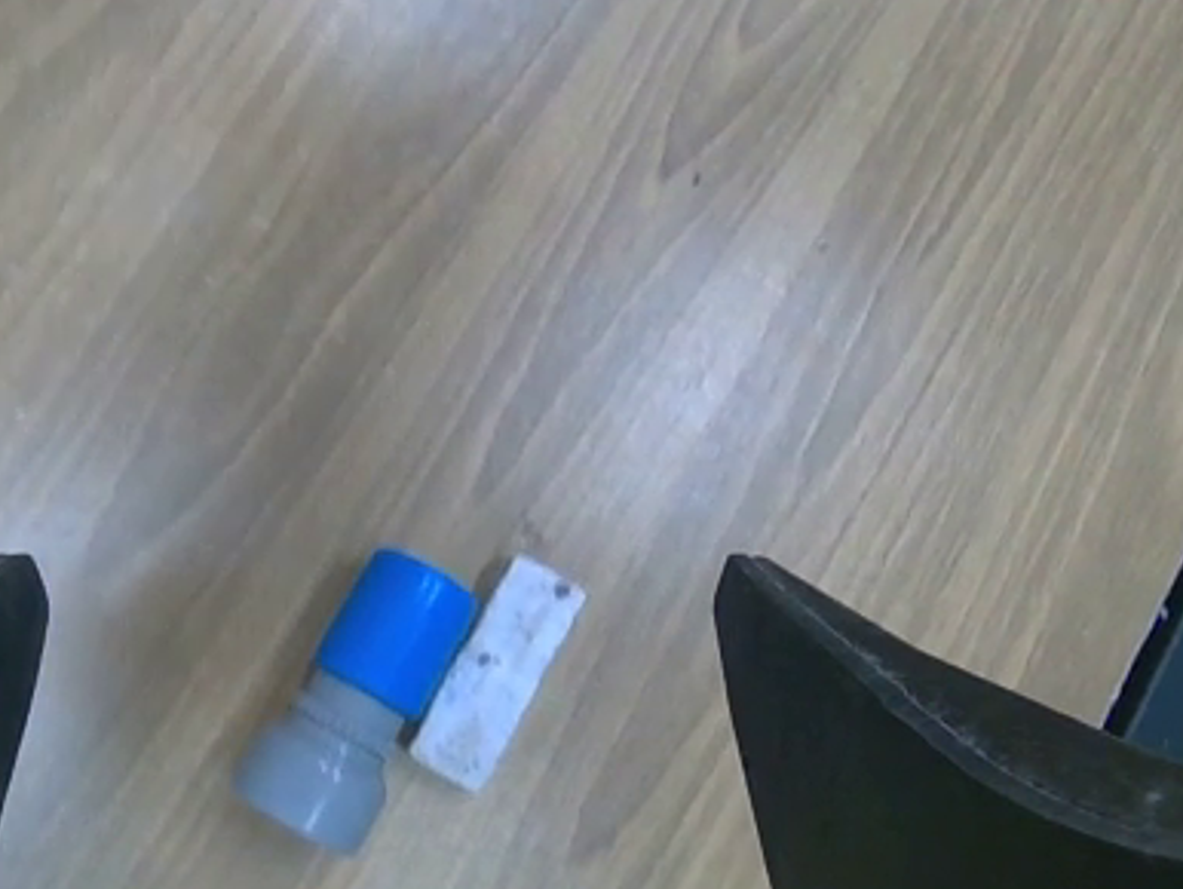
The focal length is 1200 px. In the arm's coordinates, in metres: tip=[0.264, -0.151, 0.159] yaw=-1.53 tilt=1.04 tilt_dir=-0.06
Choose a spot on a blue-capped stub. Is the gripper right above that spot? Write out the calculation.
Blue-capped stub: pixel (363, 700)
Where the gripper would land: (300, 605)
Offset right in the image ≈ 0.012 m
Offset up in the image ≈ -0.021 m
Image right, in the arm's axes = (cos(yaw), sin(yaw)) = (cos(-1.53), sin(-1.53)) = (0.041, -0.999)
Image up, in the arm's axes = (-sin(yaw), cos(yaw)) = (0.999, 0.041)
Move = offset right · image right + offset up · image up = 0.012 · (0.041, -0.999) + (-0.021) · (0.999, 0.041) = (-0.020, -0.013) m
Target = tip + move = (0.264, -0.151) + (-0.020, -0.013) = (0.244, -0.164) m
Length of the move = √((-0.020)² + (-0.013)²) = 0.024 m
Lined up (within 0.02 m)? 0.024 ≥ 0.02, so no
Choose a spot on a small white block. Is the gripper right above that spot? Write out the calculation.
Small white block: pixel (498, 666)
Where the gripper would land: (300, 605)
Offset right in the image ≈ 0.046 m
Offset up in the image ≈ -0.014 m
Image right, in the arm's axes = (cos(yaw), sin(yaw)) = (cos(-1.53), sin(-1.53)) = (0.041, -0.999)
Image up, in the arm's axes = (-sin(yaw), cos(yaw)) = (0.999, 0.041)
Move = offset right · image right + offset up · image up = 0.046 · (0.041, -0.999) + (-0.014) · (0.999, 0.041) = (-0.012, -0.047) m
Target = tip + move = (0.264, -0.151) + (-0.012, -0.047) = (0.252, -0.198) m
Length of the move = √((-0.012)² + (-0.047)²) = 0.049 m
Lined up (within 0.02 m)? 0.049 ≥ 0.02, so no
